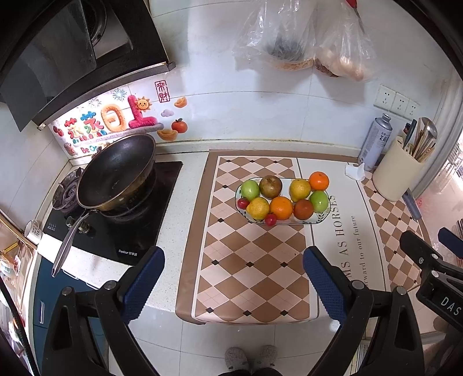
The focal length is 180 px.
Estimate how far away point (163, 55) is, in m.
0.317
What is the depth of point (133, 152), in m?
0.542
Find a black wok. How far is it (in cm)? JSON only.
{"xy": [115, 173], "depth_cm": 54.0}
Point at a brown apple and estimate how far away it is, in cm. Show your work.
Pixel: (270, 186)
Edge pixels: (259, 182), (280, 191)
Apparent size = √((280 - 259)² + (191 - 182)²) = 23 px
Actual size ≈ 6.4 cm
Depth = focal length × actual size / apparent size = 180 × 6.4 / 23 = 50.1 cm
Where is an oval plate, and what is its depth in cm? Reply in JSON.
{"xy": [321, 217], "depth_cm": 44.7}
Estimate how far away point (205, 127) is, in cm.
61.0
